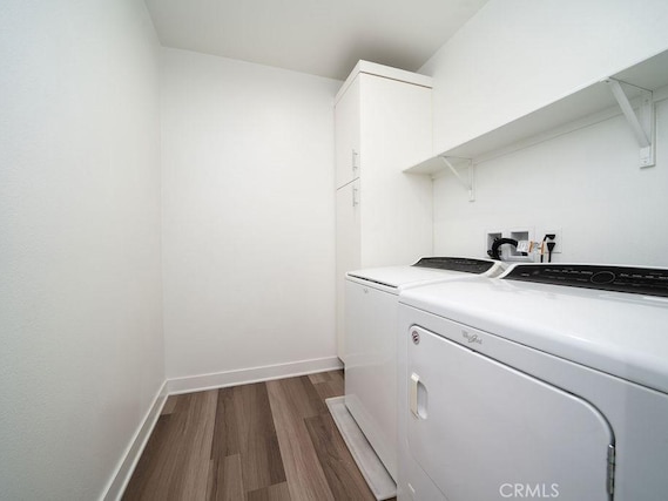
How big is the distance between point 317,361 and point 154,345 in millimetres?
1213

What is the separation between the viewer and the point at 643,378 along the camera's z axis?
38 centimetres

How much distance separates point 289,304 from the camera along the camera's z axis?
6.83ft

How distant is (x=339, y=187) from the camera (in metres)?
2.08

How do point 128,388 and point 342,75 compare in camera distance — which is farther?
point 342,75

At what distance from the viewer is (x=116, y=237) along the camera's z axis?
1.12m

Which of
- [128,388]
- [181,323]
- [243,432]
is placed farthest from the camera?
[181,323]

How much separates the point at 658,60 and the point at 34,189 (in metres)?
1.87

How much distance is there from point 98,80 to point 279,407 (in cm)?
197

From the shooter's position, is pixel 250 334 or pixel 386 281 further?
pixel 250 334

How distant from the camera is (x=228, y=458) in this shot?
1.26 m

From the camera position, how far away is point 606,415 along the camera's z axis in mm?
424

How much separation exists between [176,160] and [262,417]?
6.18 ft

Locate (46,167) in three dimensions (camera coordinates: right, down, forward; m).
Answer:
(-0.86, -0.25, 0.71)

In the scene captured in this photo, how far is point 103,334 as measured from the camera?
981mm

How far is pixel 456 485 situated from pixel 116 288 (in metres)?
1.47

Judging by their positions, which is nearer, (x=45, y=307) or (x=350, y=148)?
(x=45, y=307)

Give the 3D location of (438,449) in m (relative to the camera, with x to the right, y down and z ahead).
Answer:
(0.31, 0.61, 0.76)

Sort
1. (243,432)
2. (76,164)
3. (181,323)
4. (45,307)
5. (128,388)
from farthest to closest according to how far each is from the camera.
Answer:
(181,323), (243,432), (128,388), (76,164), (45,307)

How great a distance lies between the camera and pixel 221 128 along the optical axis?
1889mm

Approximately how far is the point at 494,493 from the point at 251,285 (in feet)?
5.81

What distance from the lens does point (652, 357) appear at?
0.38m

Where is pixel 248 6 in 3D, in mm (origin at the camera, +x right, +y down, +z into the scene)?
(-525, -1478, 1485)
